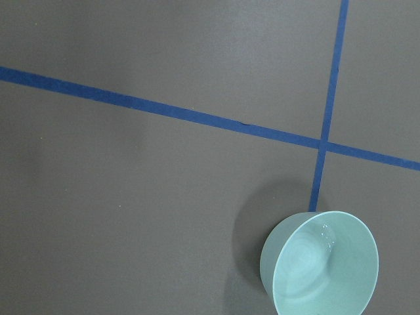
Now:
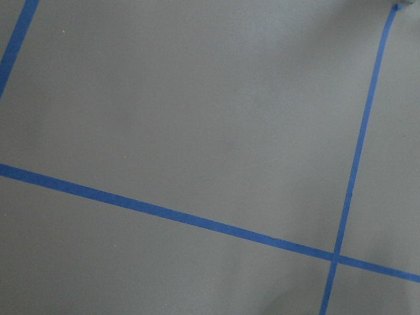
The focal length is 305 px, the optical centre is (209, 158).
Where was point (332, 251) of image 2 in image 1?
[319, 138]
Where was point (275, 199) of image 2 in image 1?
[243, 75]
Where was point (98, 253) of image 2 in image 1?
[19, 147]
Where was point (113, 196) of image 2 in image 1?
[27, 74]
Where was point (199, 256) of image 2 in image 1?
[153, 146]
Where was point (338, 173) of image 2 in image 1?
[319, 42]
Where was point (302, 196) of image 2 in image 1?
[277, 71]
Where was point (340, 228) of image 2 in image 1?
[327, 109]
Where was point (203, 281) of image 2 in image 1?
[162, 177]
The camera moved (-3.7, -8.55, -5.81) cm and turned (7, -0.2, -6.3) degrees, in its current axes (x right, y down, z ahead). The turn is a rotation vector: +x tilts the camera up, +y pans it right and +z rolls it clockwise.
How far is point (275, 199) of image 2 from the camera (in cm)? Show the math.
In image 1: (243, 75)
Lens distortion: small
With the camera's turn undone = (243, 75) rotated by (-7, 0.2, 6.3) degrees = (250, 118)
Parallax in y = 118 - 199 = -81 px
Pixels from centre = 118 - 158 = -40 px
Depth = (focal length · move down - pixels from centre · move ahead) / parallax = (305 · (-8.55) - (-40) · (-5.81)) / (-81) = (-2607.75 - 232.4) / (-81) = -2840.15 / (-81) = 35.1 cm
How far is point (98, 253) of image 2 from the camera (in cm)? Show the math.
In image 1: (19, 147)
Lens distortion: small
With the camera's turn undone = (19, 147) rotated by (-7, 0.2, 6.3) degrees = (21, 164)
Parallax in y = 164 - 253 = -89 px
Pixels from centre = 164 - 158 = 6 px
Depth = (focal length · move down - pixels from centre · move ahead) / parallax = (305 · (-8.55) - 6 · (-5.81)) / (-89) = (-2607.75 - (-34.86)) / (-89) = -2572.89 / (-89) = 28.9 cm
